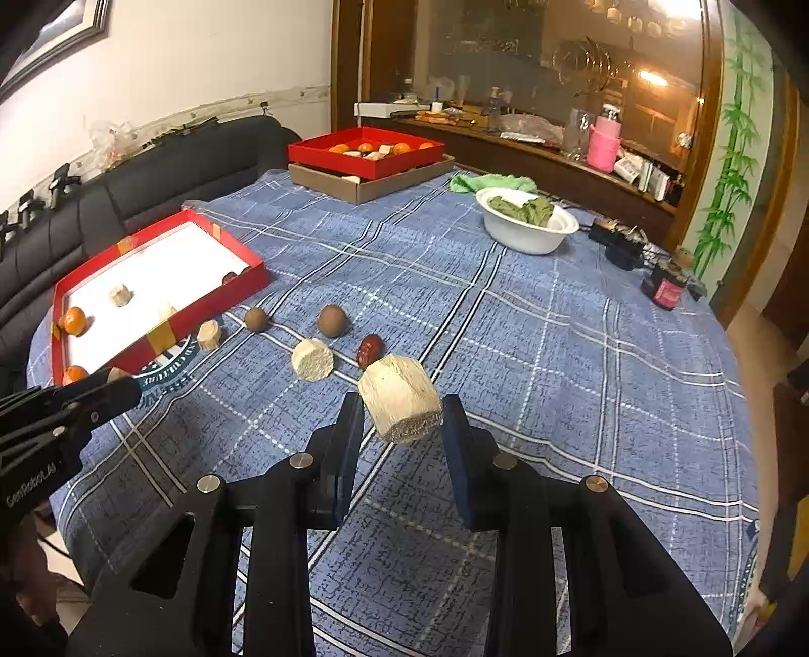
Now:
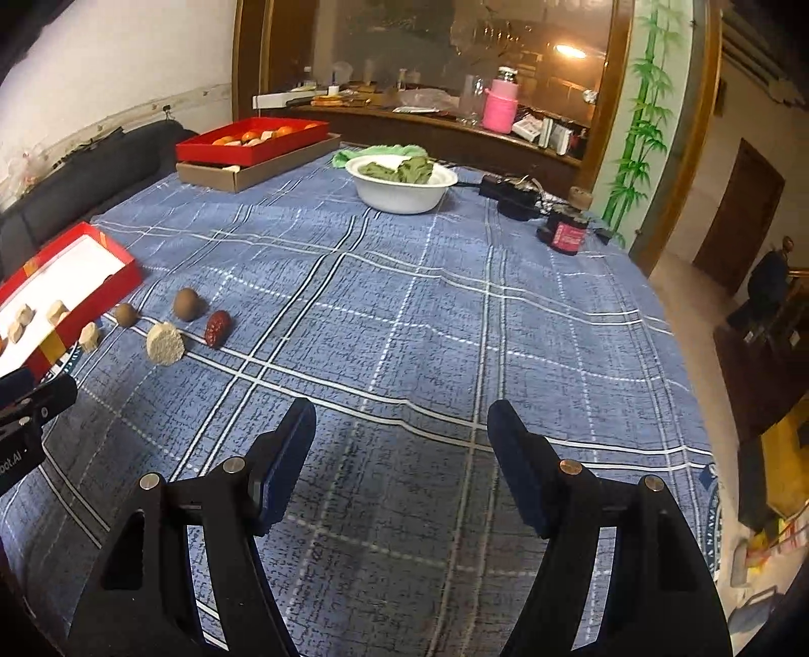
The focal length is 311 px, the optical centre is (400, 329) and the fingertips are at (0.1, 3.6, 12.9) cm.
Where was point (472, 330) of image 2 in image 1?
[595, 380]
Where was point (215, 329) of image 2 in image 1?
[370, 352]
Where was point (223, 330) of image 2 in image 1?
[375, 354]
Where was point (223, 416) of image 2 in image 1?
[380, 441]
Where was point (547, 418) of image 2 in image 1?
[647, 465]
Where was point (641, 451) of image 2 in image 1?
[709, 501]
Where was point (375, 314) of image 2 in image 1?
[517, 356]
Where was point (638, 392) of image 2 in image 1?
[714, 450]
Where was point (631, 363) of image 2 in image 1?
[711, 423]
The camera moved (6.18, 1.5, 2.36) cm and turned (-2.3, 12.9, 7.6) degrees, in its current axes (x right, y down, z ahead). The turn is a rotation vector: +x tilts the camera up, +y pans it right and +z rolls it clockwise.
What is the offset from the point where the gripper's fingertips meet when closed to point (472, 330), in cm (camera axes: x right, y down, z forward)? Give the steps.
Match in image 1: (595, 380)
Lens distortion: too large to triangulate
Depth ≈ 24.0 cm
Right of the camera = (x - centre x) * depth / focal length = (472 - 400) * 24.0 / 311 = 5.6 cm
Down from the camera = (y - centre y) * depth / focal length = (330 - 329) * 24.0 / 311 = 0.1 cm
Offset = (right, down, depth) - fingertips = (5.6, 0.1, 24.0) - (0.1, 3.6, 12.9) = (5.5, -3.5, 11.1) cm
Would closing now pinch that exact spot? no
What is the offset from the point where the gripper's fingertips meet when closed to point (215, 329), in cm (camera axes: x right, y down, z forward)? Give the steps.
Match in image 1: (370, 352)
Lens distortion: too large to triangulate
Depth ≈ 19.5 cm
Right of the camera ≈ -13.2 cm
Down from the camera ≈ 0.0 cm
Offset = (right, down, depth) - fingertips = (-13.2, 0.0, 19.5) - (0.1, 3.6, 12.9) = (-13.3, -3.6, 6.6) cm
Would closing now pinch that exact spot? no
